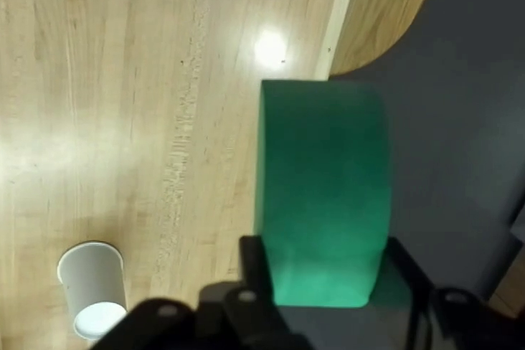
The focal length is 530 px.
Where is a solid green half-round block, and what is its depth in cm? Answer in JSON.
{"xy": [323, 194], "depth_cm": 16.3}
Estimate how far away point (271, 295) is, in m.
0.130
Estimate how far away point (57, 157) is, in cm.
56.1
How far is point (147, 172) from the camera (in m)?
0.612
